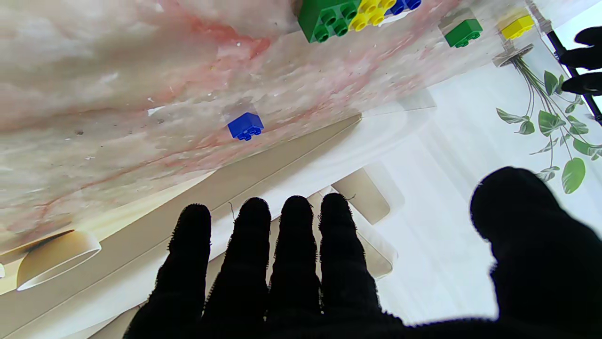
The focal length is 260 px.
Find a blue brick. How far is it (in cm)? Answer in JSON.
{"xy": [245, 127], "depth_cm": 31.1}
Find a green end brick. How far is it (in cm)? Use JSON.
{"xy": [464, 33], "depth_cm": 34.4}
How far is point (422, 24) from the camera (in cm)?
29.2
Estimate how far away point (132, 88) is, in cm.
17.7
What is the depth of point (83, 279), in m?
0.406
